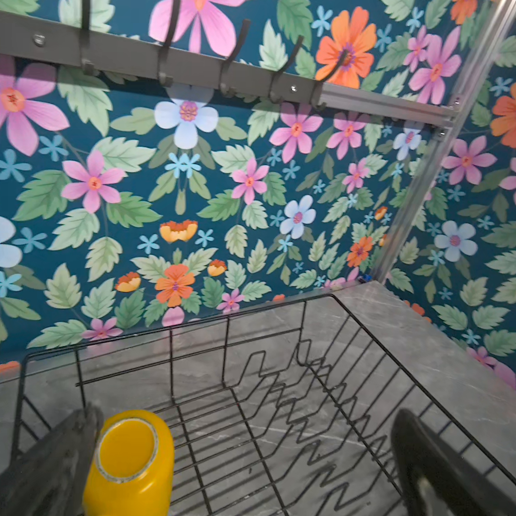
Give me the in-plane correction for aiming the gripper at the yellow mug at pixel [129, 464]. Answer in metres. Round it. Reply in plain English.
0.09 m to the left and 0.17 m down should do it.

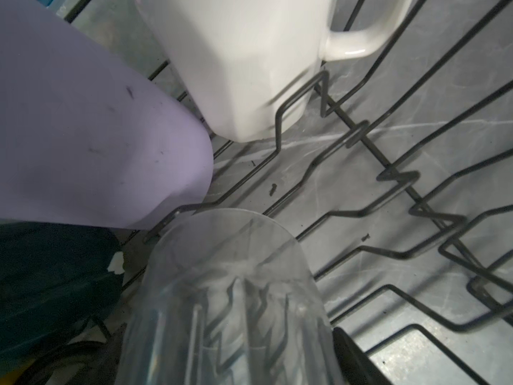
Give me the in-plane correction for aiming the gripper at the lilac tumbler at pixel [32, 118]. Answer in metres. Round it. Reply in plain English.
0.05 m to the left and 0.08 m up should do it.

